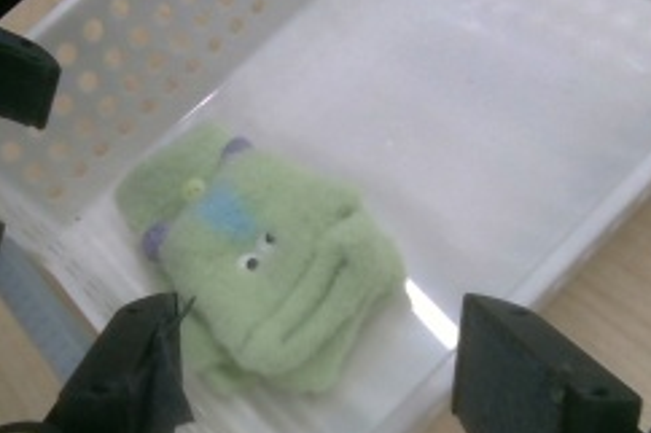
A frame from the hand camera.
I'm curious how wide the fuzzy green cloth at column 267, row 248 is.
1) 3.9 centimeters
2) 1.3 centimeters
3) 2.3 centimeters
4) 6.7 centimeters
4
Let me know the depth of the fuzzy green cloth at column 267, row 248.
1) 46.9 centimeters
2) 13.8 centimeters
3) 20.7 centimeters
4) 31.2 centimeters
3
